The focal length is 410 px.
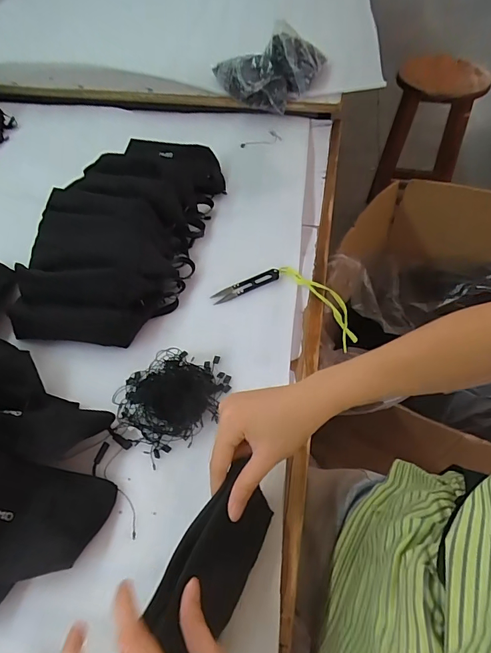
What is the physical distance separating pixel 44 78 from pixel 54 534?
913mm

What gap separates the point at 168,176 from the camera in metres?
0.627

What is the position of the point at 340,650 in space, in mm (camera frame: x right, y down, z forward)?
(82, 280, 351)

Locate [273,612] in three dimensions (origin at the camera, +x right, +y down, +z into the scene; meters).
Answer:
(0.025, 0.252, 0.358)

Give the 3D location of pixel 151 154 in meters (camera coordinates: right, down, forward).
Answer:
(-0.155, -0.283, 0.686)

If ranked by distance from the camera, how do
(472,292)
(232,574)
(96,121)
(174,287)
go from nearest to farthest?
(232,574) → (174,287) → (96,121) → (472,292)

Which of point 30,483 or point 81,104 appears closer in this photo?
point 30,483

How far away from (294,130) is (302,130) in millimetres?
16

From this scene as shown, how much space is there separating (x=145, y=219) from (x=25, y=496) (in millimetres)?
380

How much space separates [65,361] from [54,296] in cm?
8.3

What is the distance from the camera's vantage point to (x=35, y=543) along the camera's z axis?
37.3 cm

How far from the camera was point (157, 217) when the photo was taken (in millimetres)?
607

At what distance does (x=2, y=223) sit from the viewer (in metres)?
0.704

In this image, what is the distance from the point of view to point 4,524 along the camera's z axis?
1.199 feet

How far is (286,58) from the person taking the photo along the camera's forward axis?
2.564ft

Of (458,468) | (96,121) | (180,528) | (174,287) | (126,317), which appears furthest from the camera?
(96,121)

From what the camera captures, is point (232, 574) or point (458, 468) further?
point (458, 468)

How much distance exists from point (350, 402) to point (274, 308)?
23.0cm

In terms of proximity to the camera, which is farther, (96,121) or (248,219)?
(96,121)

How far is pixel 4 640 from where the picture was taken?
1.140ft

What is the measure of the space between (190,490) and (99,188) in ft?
1.429

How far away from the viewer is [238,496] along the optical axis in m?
0.342

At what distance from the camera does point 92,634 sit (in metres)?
0.350
